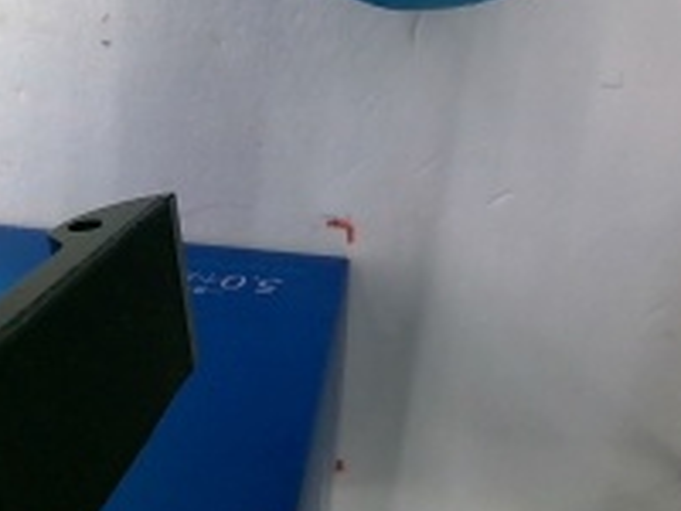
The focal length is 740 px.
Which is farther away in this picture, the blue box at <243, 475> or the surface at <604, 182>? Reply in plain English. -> Depth comparison of the blue box at <243, 475> and the surface at <604, 182>: the farther is the surface at <604, 182>.
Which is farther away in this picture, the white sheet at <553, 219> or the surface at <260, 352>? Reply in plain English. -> Depth comparison of the white sheet at <553, 219> and the surface at <260, 352>: the farther is the white sheet at <553, 219>.
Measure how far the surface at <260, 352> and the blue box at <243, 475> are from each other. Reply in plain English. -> The 3D distance between the surface at <260, 352> and the blue box at <243, 475> comes to 47 millimeters.
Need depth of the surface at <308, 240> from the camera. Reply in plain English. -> The estimated depth of the surface at <308, 240> from the camera is 257 millimeters.
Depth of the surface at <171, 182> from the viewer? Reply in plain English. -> The camera is separated from the surface at <171, 182> by 254 millimeters.
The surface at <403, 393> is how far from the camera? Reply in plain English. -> Seen from the camera, the surface at <403, 393> lies at a depth of 276 millimeters.
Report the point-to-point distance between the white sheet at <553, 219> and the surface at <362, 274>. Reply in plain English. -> Going straight from the white sheet at <553, 219> to the surface at <362, 274> covers 69 millimeters.
